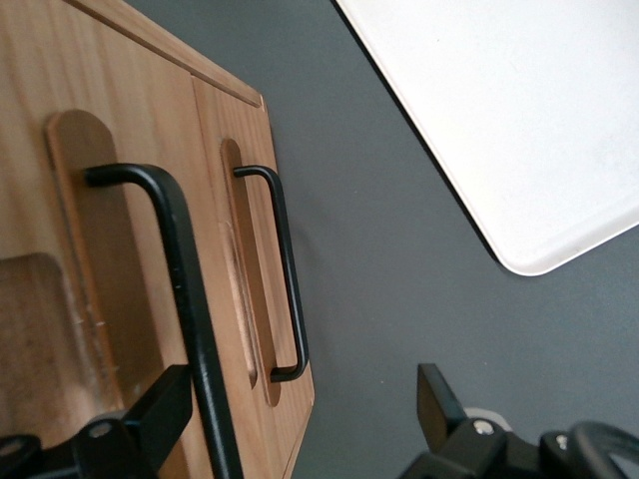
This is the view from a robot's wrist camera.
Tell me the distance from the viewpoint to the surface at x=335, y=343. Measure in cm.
43.8
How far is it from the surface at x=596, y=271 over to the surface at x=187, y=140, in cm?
39.3
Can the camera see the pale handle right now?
no
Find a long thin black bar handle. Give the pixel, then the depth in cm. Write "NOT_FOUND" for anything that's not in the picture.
x=191, y=310, 13.5 cm
